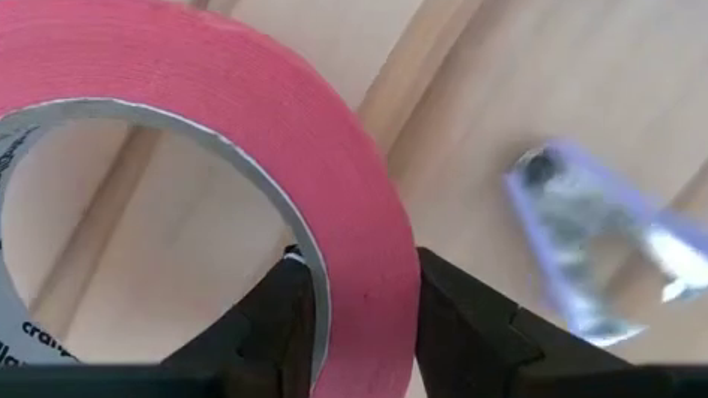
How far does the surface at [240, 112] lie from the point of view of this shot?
The camera is 3.2 inches from the surface at [240, 112].

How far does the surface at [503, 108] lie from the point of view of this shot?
The camera is 5.4 inches from the surface at [503, 108].

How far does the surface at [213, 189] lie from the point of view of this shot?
The camera is 5.5 inches from the surface at [213, 189].

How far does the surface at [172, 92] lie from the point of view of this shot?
The camera is 3.2 inches from the surface at [172, 92].

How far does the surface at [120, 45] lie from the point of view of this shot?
The camera is 3.0 inches from the surface at [120, 45].

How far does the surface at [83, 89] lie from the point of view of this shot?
The camera is 3.1 inches from the surface at [83, 89].

